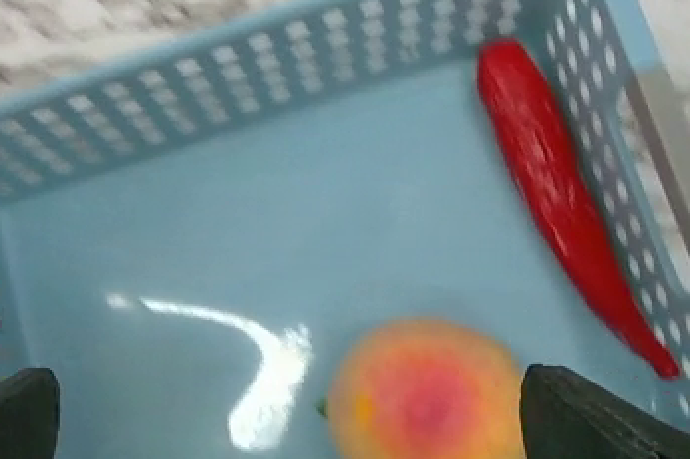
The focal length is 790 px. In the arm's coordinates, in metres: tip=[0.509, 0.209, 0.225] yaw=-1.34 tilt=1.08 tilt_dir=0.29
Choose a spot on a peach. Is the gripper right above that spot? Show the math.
Peach: pixel (424, 394)
Spot straight below the gripper: (342, 406)
Error right in the picture ≈ 0.030 m
Error up in the picture ≈ 0.003 m
Picture right, in the arm's axes = (cos(yaw), sin(yaw)) = (cos(-1.34), sin(-1.34)) = (0.229, -0.973)
Picture up, in the arm's axes = (-sin(yaw), cos(yaw)) = (0.973, 0.229)
Move = error right × picture right + error up × picture up = 0.030 × (0.229, -0.973) + 0.003 × (0.973, 0.229) = (0.010, -0.029) m
New position = tip + move = (0.509, 0.209) + (0.010, -0.029) = (0.519, 0.180) m
Distance to move = √(0.010² + (-0.029)²) = 0.031 m
Lined up (within 0.02 m)? 0.031 ≥ 0.02, so no
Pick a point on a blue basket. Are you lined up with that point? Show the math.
Blue basket: pixel (175, 229)
Spot straight below the gripper: (342, 406)
Error right in the picture ≈ -0.080 m
Error up in the picture ≈ 0.084 m
Picture right, in the arm's axes = (cos(yaw), sin(yaw)) = (cos(-1.34), sin(-1.34)) = (0.229, -0.973)
Picture up, in the arm's axes = (-sin(yaw), cos(yaw)) = (0.973, 0.229)
Move = error right × picture right + error up × picture up = -0.080 × (0.229, -0.973) + 0.084 × (0.973, 0.229) = (0.063, 0.097) m
New position = tip + move = (0.509, 0.209) + (0.063, 0.097) = (0.572, 0.306) m
Distance to move = √(0.063² + 0.097²) = 0.116 m
Lined up (within 0.02 m)? 0.116 ≥ 0.02, so no
